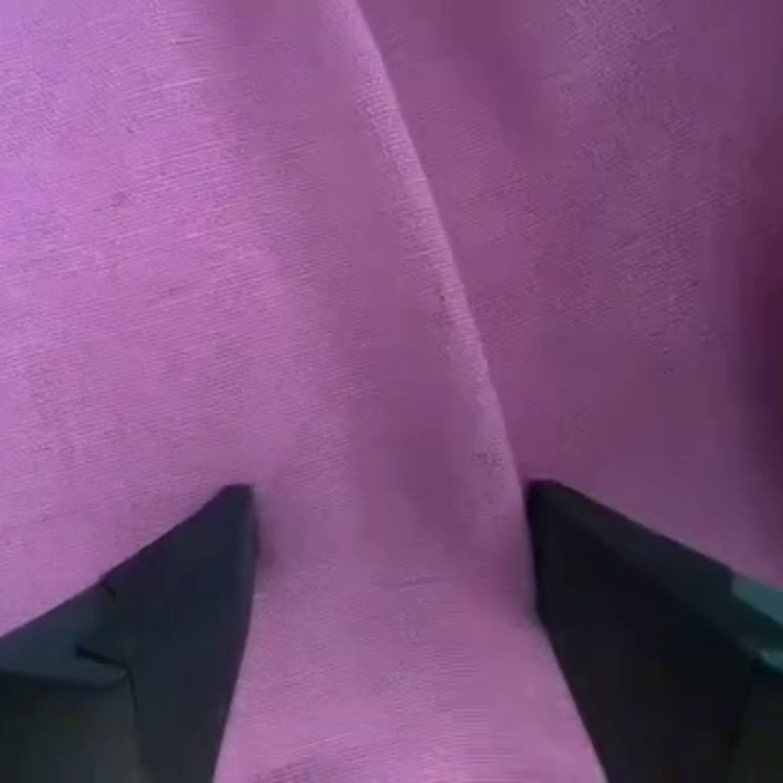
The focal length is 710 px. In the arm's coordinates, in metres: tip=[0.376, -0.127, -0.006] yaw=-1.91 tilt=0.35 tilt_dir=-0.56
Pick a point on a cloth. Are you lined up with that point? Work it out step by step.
Cloth: at (272, 286)
Spot straight below the gripper: (384, 521)
Offset right in the picture ≈ -0.017 m
Offset up in the picture ≈ 0.036 m
Picture right, in the arm's axes = (cos(yaw), sin(yaw)) = (cos(-1.91), sin(-1.91)) = (-0.333, -0.943)
Picture up, in the arm's axes = (-sin(yaw), cos(yaw)) = (0.943, -0.333)
Move = offset right × picture right + offset up × picture up = -0.017 × (-0.333, -0.943) + 0.036 × (0.943, -0.333) = (0.040, 0.004) m
Goal = tip + move = (0.376, -0.127) + (0.040, 0.004) = (0.416, -0.123) m
Distance to move = √(0.040² + 0.004²) = 0.040 m
Lined up (within 0.02 m)? 0.040 ≥ 0.02, so no
